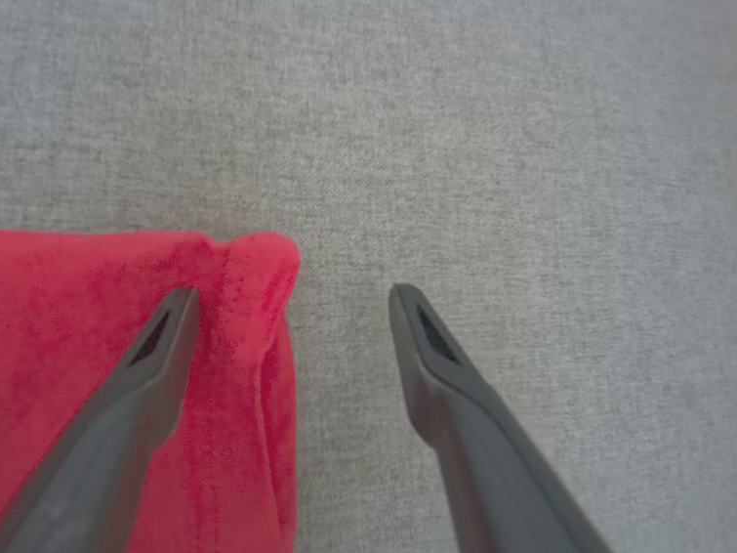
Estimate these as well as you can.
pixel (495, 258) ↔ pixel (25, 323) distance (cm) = 12
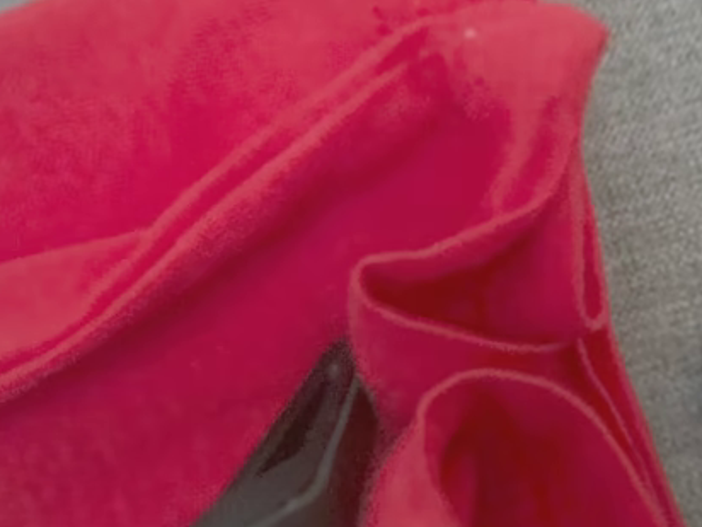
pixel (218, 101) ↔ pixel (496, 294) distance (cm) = 4
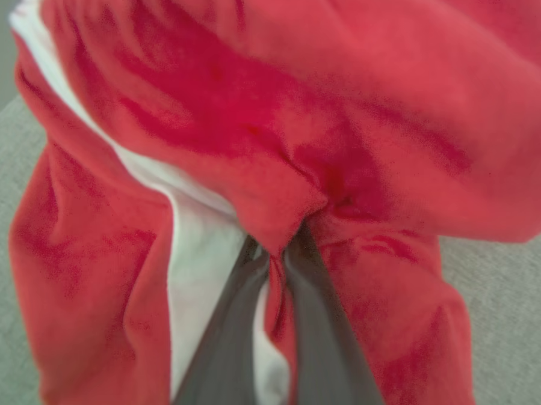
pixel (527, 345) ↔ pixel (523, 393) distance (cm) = 2
